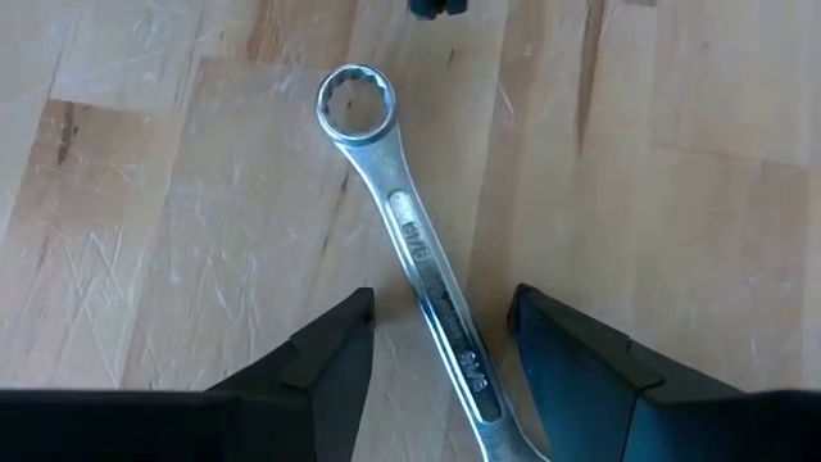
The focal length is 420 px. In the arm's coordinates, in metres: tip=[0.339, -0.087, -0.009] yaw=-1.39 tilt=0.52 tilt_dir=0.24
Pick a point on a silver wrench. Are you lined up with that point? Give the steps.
Silver wrench: pixel (413, 244)
Where the gripper would land: (451, 306)
Error right in the image ≈ -0.009 m
Error up in the image ≈ 0.016 m
Image right, in the arm's axes = (cos(yaw), sin(yaw)) = (cos(-1.39), sin(-1.39)) = (0.180, -0.984)
Image up, in the arm's axes = (-sin(yaw), cos(yaw)) = (0.984, 0.180)
Move = error right × image right + error up × image up = -0.009 × (0.180, -0.984) + 0.016 × (0.984, 0.180) = (0.014, 0.012) m
New position = tip + move = (0.339, -0.087) + (0.014, 0.012) = (0.353, -0.075) m
Length of the move = √(0.014² + 0.012²) = 0.018 m
Lined up (within 0.02 m)? 0.018 < 0.02, so yes
